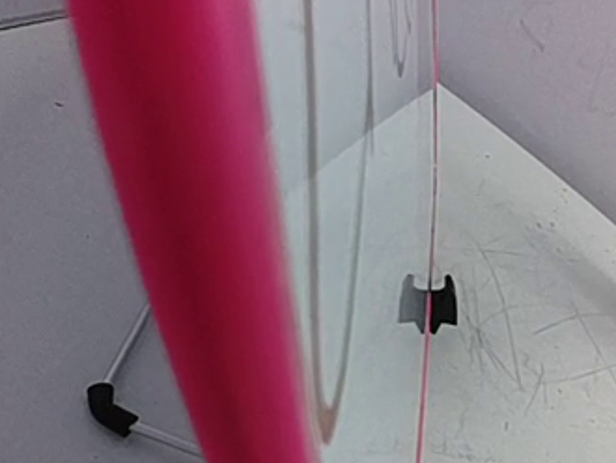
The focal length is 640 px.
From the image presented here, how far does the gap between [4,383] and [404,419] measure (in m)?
0.20

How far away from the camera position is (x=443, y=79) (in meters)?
0.77

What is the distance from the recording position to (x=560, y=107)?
703 mm

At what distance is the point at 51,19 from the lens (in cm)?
48.2

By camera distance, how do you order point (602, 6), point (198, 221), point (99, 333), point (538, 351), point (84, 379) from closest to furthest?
point (198, 221)
point (84, 379)
point (99, 333)
point (538, 351)
point (602, 6)

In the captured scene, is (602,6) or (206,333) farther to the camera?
(602,6)

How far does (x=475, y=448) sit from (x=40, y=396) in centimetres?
23.1

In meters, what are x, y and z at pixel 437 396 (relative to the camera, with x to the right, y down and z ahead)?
(0.075, 0.095, 0.353)

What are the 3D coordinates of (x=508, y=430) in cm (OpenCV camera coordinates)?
(12.1, 11.9, 35.7)

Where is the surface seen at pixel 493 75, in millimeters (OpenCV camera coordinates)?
(222, -191, 732)

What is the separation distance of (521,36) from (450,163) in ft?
0.74

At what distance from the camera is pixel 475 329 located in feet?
1.37

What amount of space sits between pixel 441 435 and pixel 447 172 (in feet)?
1.00

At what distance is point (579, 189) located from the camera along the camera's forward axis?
0.72 metres

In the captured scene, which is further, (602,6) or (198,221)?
(602,6)

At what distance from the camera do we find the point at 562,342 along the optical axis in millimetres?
457

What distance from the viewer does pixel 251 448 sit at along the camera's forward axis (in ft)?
0.14

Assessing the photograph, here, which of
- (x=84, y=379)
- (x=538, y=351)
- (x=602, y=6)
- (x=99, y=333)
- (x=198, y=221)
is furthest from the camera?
(x=602, y=6)

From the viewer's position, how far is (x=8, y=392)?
240 mm

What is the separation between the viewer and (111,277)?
0.31 m

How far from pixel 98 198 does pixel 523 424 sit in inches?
11.38

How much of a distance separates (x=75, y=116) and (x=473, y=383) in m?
0.31

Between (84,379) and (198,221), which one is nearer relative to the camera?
(198,221)
